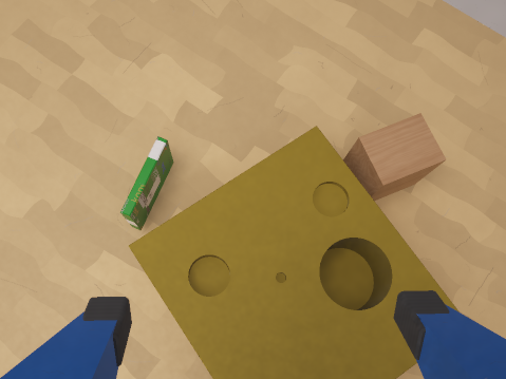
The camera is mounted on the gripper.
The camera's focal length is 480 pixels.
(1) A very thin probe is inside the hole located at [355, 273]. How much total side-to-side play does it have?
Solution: 50 mm
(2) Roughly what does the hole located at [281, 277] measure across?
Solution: 7 mm
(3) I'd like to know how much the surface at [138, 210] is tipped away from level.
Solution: 89°
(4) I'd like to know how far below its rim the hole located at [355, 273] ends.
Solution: 41 mm
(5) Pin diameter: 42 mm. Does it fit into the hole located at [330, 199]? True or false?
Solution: false
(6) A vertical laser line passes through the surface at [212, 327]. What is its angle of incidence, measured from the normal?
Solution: 0°
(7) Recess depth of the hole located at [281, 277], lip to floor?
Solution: 3 mm
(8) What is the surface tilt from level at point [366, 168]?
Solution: 90°
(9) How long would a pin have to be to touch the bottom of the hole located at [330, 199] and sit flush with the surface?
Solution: 5 mm
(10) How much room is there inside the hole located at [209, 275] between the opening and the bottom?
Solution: 9 mm
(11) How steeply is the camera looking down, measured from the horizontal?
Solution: 72°
